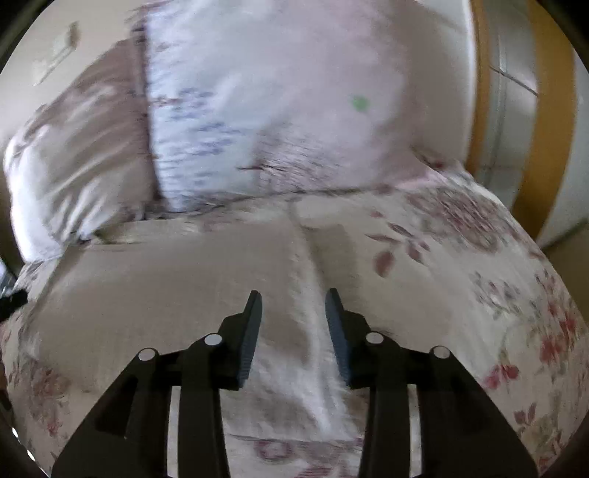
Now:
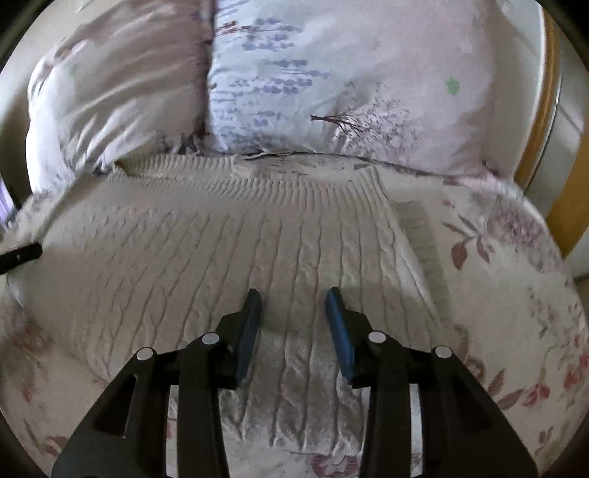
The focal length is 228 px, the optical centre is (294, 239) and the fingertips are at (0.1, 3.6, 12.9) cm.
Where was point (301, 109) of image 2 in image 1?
[229, 164]
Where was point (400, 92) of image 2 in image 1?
[310, 126]
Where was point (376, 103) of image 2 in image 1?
[290, 143]
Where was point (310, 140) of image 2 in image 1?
[243, 188]
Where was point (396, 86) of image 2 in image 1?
[305, 121]
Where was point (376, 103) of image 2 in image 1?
[290, 142]
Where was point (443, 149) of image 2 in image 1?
[366, 164]
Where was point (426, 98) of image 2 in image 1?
[336, 123]
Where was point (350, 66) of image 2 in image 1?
[260, 116]
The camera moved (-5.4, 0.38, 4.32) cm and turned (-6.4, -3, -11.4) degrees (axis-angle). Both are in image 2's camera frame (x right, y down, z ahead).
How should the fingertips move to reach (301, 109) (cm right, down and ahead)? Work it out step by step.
In image 1: (229, 164)
Lens distortion: too large to triangulate
Estimated depth ≈ 22.3 cm
Right of the camera ≈ 0.8 cm
Down from the camera ≈ -14.5 cm
From the fingertips = (right, down, depth) − fingertips = (0.8, -14.5, 22.3) − (0.1, 3.6, 12.9) = (0.7, -18.1, 9.4) cm
Between the fingers? no
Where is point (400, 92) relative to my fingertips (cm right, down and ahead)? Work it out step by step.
In image 1: (310, 126)
Lens distortion: too large to triangulate
Estimated depth ≈ 18.8 cm
Right of the camera ≈ 11.5 cm
Down from the camera ≈ -15.9 cm
From the fingertips = (right, down, depth) − fingertips = (11.5, -15.9, 18.8) − (0.1, 3.6, 12.9) = (11.4, -19.5, 5.9) cm
Between the fingers? no
